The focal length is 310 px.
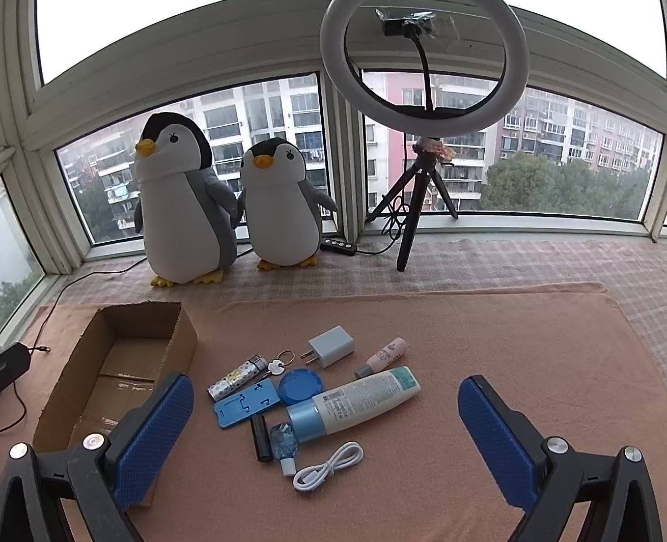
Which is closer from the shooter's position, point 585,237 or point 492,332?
point 492,332

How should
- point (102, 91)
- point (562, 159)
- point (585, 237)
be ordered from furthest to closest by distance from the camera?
point (585, 237) → point (562, 159) → point (102, 91)

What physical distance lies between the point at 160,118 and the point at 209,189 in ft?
0.508

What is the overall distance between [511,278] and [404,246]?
0.197 m

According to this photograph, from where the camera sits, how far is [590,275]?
46.5 centimetres

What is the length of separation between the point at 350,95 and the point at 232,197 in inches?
9.83

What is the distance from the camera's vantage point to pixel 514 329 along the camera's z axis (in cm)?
38.6

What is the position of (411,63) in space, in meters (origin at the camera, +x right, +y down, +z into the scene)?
(0.125, -0.327, 0.408)

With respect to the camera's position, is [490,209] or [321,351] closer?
[321,351]

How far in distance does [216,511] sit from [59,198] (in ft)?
2.454

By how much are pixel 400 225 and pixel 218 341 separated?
34.1 centimetres

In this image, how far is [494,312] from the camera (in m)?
0.415

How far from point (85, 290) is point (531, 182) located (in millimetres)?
1012

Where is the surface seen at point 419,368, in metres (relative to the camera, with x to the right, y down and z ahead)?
(0.104, 0.116, 0.357)

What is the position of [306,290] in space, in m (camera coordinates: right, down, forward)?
(-0.042, 0.031, 0.490)

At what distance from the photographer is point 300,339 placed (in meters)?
0.409

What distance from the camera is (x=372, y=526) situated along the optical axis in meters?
0.214

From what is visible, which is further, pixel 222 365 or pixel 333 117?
pixel 333 117

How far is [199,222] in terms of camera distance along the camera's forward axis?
1.575 ft

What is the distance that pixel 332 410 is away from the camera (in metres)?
0.291

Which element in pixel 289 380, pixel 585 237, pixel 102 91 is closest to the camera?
pixel 289 380

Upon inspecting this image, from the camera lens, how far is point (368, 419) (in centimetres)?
29.9

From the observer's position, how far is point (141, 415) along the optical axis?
0.073 meters
